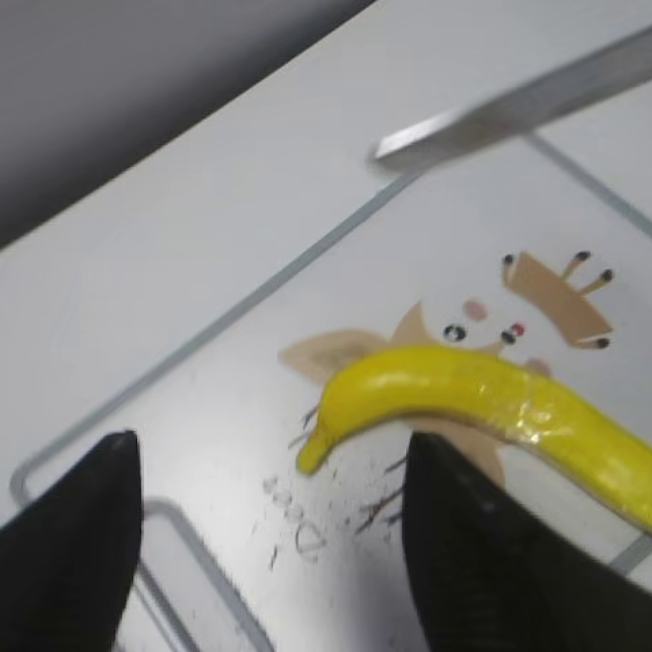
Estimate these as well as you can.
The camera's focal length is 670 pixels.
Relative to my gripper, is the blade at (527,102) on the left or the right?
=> right
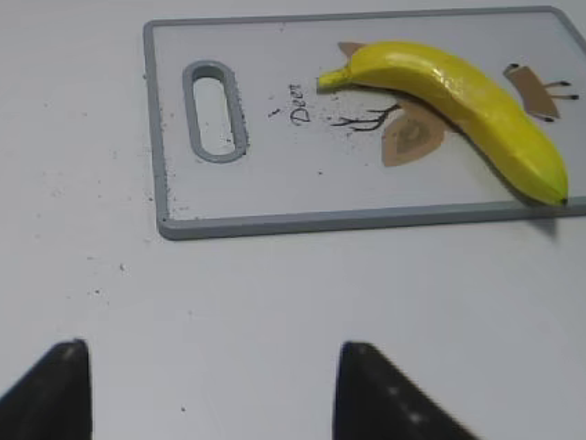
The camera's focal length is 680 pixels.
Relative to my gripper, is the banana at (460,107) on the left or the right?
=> right
